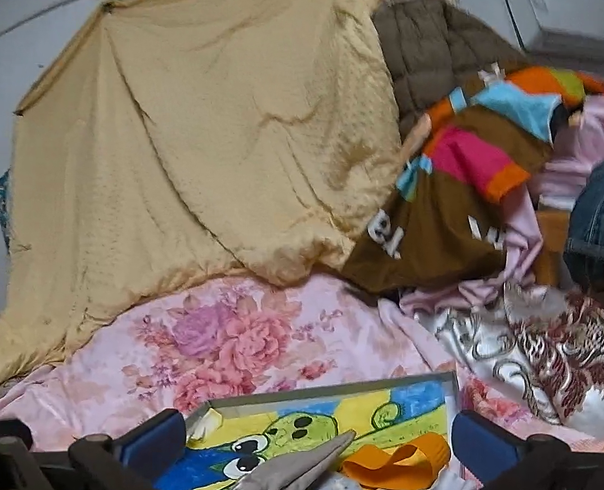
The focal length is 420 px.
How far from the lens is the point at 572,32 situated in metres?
1.236

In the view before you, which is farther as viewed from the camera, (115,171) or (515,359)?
(115,171)

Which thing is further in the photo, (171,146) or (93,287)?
(171,146)

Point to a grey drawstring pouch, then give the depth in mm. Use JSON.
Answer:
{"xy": [297, 475], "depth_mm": 325}

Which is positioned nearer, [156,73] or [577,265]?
[577,265]

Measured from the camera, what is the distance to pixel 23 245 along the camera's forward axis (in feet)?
3.524

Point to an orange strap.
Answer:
[399,464]

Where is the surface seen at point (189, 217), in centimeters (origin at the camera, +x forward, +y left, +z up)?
(100.7, 27.5, 7.3)

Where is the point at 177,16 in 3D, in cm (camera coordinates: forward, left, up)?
(122.0, 41.8, 78.7)

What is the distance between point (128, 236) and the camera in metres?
0.966

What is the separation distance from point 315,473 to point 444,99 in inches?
28.79

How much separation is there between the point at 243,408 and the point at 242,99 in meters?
0.894

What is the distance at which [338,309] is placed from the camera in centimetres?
75.2

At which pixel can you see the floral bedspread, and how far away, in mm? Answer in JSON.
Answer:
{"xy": [224, 337], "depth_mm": 754}

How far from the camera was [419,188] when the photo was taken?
681mm

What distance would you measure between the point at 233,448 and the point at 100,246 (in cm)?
66.9

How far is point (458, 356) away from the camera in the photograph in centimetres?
51.1

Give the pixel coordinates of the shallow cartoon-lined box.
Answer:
(453, 400)

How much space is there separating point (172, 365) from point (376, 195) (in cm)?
51.0

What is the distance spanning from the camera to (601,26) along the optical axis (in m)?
1.251

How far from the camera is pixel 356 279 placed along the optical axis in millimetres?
749
